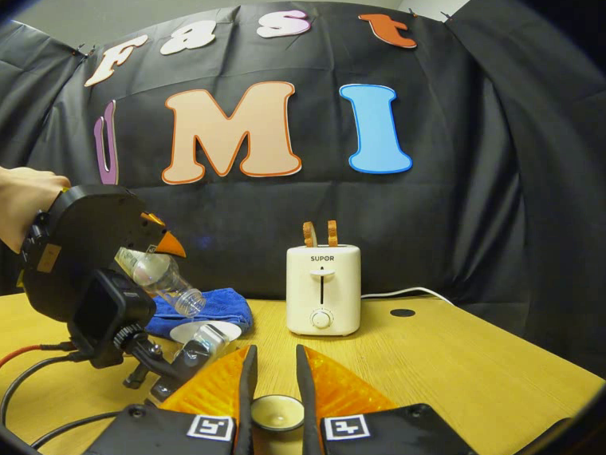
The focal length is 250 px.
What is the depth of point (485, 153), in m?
0.516
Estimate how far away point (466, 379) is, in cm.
20.3
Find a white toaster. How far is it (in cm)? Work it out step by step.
Location: (323, 267)
Edge pixels: (286, 290), (360, 290)
Size in pixels = 360 - 286 = 74 px
Real size ≈ 12.6 cm
Distance = focal length · real size / size in pixels = 250 · 12.6 / 74 = 42.6 cm
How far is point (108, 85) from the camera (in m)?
0.695
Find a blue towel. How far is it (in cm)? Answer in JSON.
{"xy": [227, 309], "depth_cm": 45.7}
